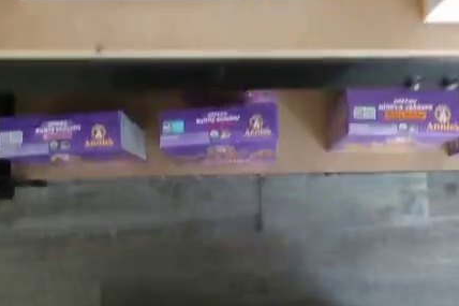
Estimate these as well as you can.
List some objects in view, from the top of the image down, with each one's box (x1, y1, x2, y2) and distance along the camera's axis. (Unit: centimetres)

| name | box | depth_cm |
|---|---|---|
| purple snack box | [181, 89, 277, 108] | 91.3 |
| purple snack box | [160, 101, 279, 164] | 75.3 |

